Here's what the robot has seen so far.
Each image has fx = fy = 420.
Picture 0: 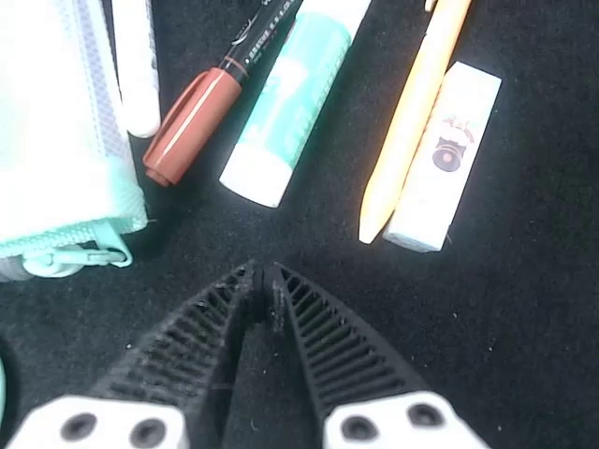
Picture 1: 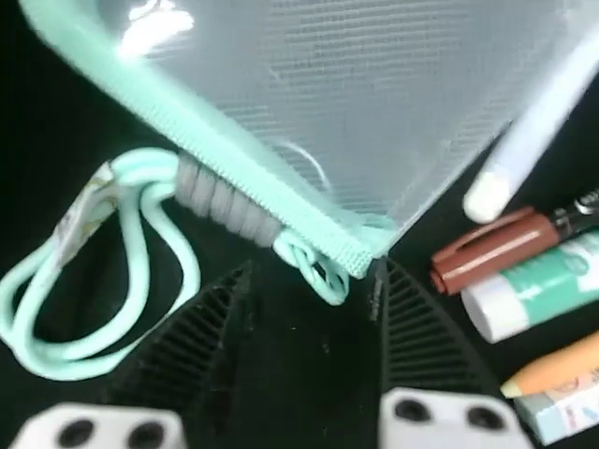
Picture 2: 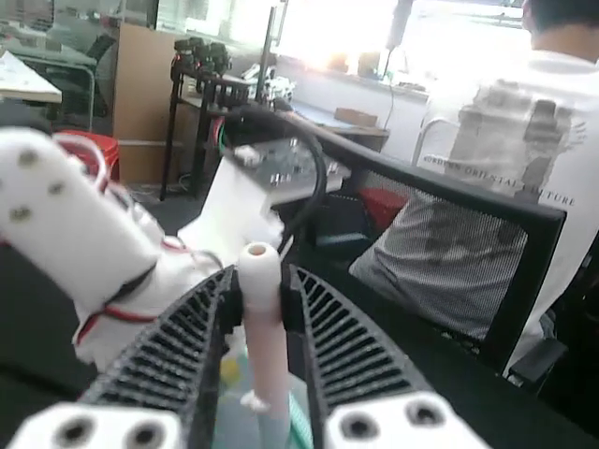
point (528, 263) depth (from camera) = 0.550 meters
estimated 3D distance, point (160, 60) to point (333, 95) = 0.922 meters
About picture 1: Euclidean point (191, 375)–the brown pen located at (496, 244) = 0.101 meters
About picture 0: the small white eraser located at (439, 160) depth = 0.134 meters
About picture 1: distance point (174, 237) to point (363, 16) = 0.090 meters
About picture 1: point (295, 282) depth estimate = 0.149 meters
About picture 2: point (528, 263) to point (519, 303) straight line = 0.063 meters
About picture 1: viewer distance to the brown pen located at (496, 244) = 0.137 meters
